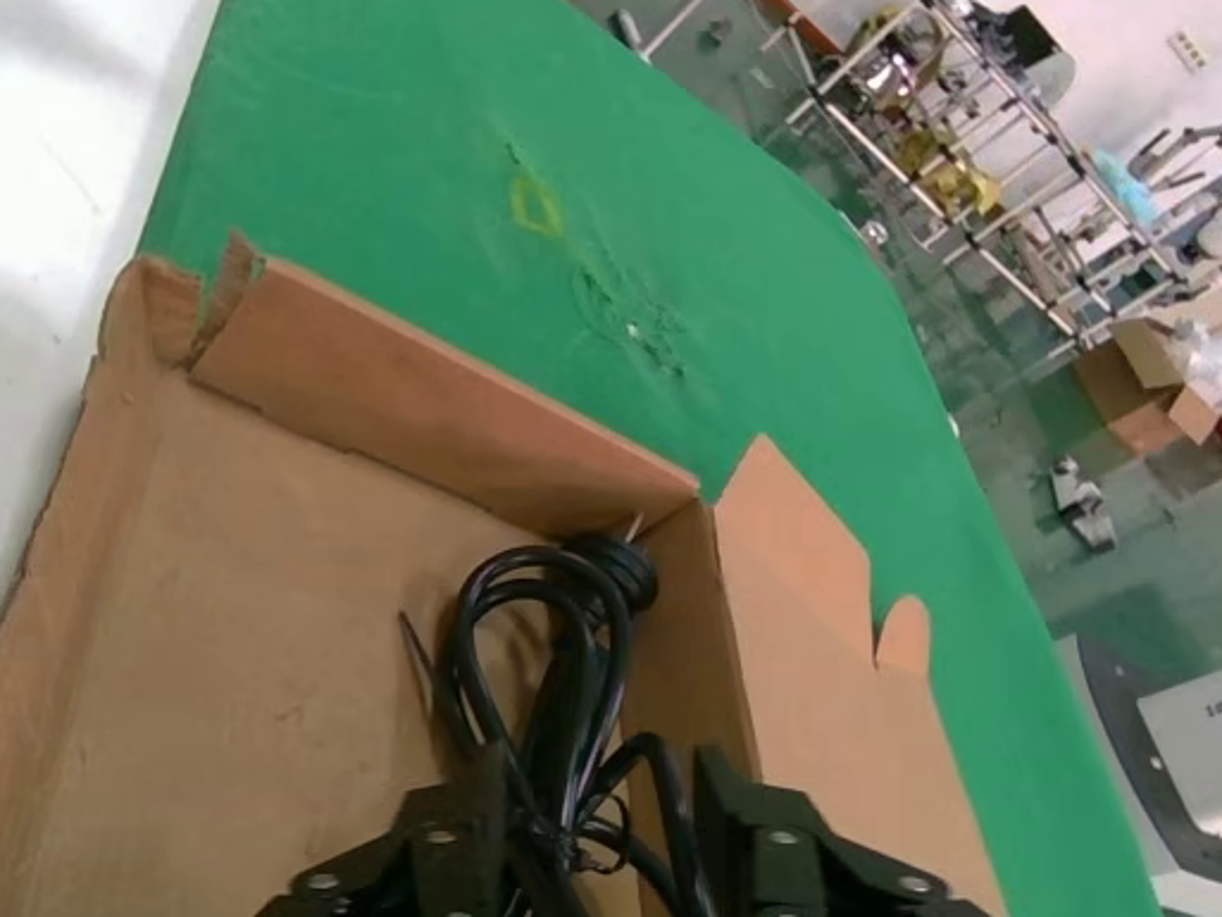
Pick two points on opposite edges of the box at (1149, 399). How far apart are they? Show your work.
True span ~ 58.5 cm
Edge pixels: (1108, 344), (1178, 437)
Apparent span = sqrt((1178 - 1108)**2 + (437 - 344)**2) = 116 px
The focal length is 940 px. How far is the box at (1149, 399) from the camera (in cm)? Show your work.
Depth = focal length * true span / apparent span = 940 * 58.5 / 116 = 474.1 cm
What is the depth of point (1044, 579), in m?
2.98
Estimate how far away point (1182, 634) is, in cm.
352.6
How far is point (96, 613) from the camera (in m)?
0.22
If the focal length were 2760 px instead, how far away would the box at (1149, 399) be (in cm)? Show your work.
Depth = focal length * true span / apparent span = 2760 * 58.5 / 116 = 1391.9 cm
